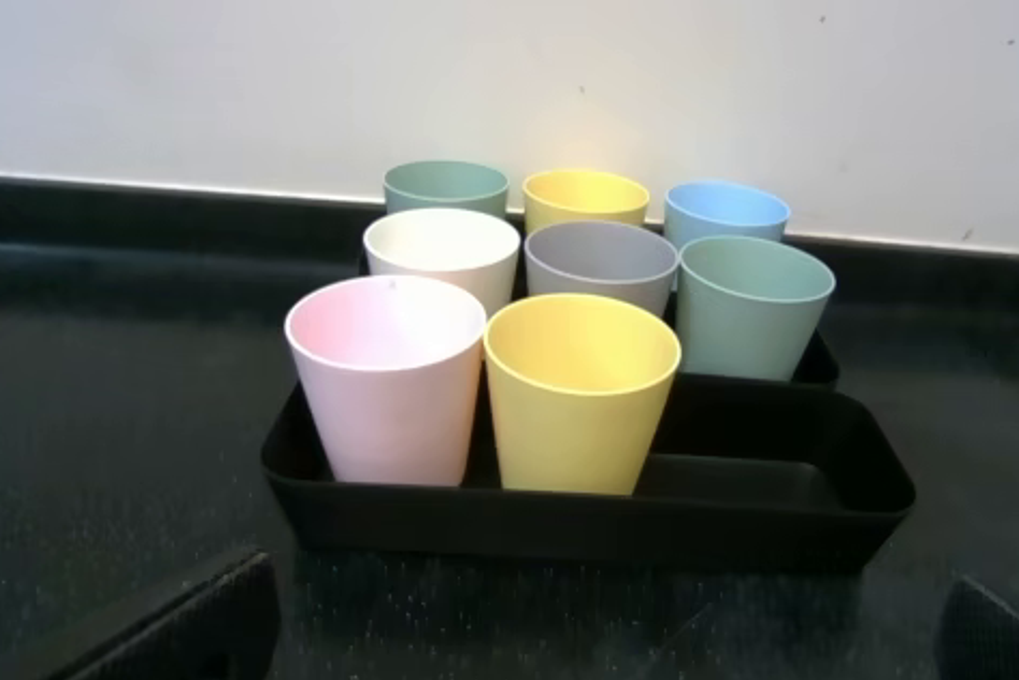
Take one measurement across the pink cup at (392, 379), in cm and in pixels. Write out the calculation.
Real size ≈ 6.5 cm
Opposite edges: (299, 375), (477, 383)
Size in pixels = √((477 − 299)² + (383 − 375)²) = 178 px
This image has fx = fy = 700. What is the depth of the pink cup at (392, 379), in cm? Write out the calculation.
Distance from the camera = focal length × real size ÷ size in pixels = 700 × 6.5 ÷ 178 = 25.6 cm
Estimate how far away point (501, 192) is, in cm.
40.2
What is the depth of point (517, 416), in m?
0.25
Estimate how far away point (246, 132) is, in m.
0.46
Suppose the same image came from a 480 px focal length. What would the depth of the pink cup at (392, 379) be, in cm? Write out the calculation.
Distance from the camera = focal length × real size ÷ size in pixels = 480 × 6.5 ÷ 178 = 17.5 cm
